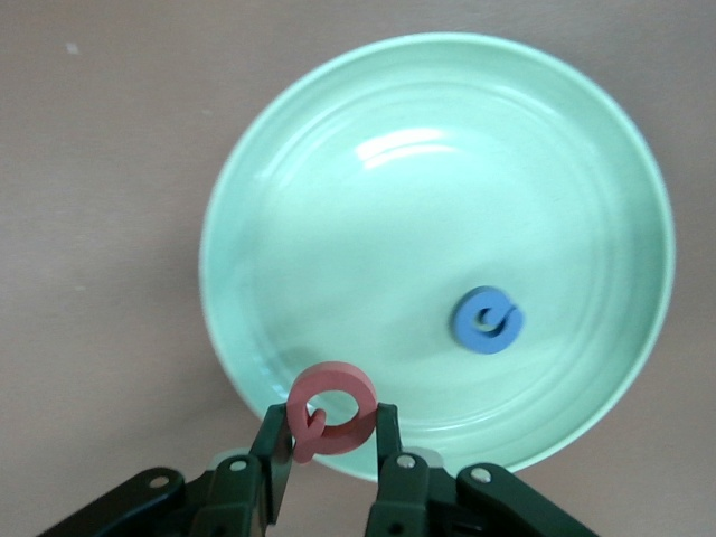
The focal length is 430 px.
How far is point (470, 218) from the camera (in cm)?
19.7
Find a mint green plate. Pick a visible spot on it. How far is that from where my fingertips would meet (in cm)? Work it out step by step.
Where the fingertips would meet: pixel (331, 427), depth ≈ 16.4 cm
Mint green plate: pixel (433, 167), depth ≈ 19.2 cm
Forward = object depth − fingertip depth = 19.2 − 16.4 = 2.8 cm
Right of the fingertips ≈ 4.3 cm
Down from the fingertips ≈ -10.5 cm
Total distance = √(forward² + right² + down²) = √(2.8² + 4.3² + (-10.5)²) = 11.7 cm
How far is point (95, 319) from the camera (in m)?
0.219
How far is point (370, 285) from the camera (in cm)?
20.6
